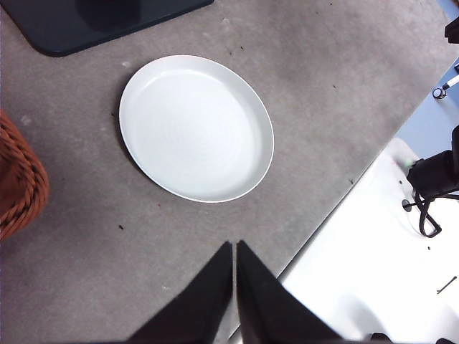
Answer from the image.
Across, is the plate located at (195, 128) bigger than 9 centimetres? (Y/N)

Y

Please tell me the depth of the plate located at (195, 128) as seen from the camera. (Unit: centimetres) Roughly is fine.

39

